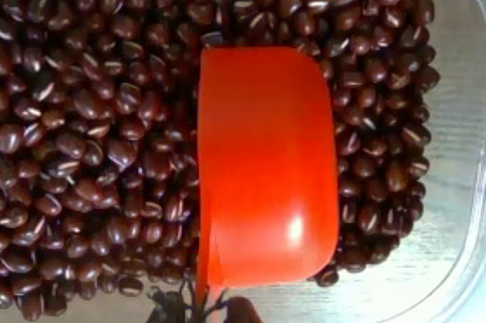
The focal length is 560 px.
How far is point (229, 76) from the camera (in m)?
0.121
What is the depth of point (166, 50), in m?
0.132
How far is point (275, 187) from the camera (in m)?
0.111
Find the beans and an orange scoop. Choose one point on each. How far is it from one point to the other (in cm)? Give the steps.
Beans: at (12, 154), depth ≈ 13.5 cm
Orange scoop: at (265, 182), depth ≈ 11.1 cm
Offset in the image plane ≈ 5.9 cm
Depth offset = 13.5 - 11.1 = 2.4 cm
Distance = sqrt(offset in the image plane^2 + depth offset^2) = sqrt(5.9^2 + 2.4^2) = 6.4 cm
